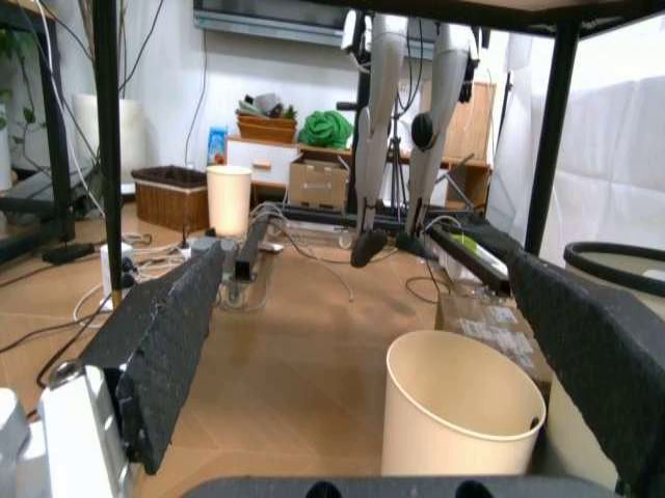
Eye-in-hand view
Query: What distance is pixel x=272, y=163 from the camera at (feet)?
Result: Approximately 7.2 ft.
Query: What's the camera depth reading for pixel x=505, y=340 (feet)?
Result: Approximately 2.3 ft.
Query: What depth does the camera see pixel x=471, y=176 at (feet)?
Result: Approximately 7.9 ft.
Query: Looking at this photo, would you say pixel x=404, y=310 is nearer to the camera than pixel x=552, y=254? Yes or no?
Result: Yes.
